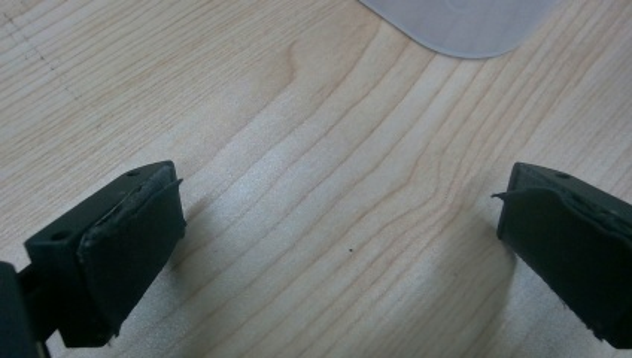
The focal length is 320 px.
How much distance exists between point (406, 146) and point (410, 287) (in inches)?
1.73

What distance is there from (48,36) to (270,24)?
3.37 inches

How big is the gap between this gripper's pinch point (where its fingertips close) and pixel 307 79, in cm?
4.0

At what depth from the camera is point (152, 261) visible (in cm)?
7.1

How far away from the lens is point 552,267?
7.1cm

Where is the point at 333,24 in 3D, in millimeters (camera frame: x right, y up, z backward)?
(7, 61, -127)

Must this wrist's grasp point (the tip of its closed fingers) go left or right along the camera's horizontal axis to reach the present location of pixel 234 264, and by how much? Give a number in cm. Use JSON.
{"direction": "left", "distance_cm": 3.3}

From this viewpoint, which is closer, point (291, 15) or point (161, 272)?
point (161, 272)

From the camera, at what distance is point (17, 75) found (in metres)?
0.12

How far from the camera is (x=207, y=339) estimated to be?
8.5 cm

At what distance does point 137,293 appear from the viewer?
0.214 feet

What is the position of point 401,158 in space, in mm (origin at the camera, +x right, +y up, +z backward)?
(28, 7, -105)

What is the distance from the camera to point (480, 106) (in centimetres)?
11.2

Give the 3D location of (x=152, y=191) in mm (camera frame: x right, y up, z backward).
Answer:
(-38, -3, -74)

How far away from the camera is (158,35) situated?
125 mm

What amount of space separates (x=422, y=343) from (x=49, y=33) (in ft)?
0.56

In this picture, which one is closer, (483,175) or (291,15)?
(483,175)

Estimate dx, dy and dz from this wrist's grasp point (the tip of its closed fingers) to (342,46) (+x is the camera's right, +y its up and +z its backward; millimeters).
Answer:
(0, 52, -11)

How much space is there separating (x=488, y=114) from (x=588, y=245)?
61 mm

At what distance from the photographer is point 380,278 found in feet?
0.30

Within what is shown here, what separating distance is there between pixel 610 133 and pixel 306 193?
0.10m

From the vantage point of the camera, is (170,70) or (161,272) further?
(170,70)

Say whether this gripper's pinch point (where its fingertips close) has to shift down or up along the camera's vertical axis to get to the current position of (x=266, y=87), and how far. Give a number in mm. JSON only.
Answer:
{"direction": "up", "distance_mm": 35}

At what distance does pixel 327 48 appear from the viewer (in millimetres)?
122
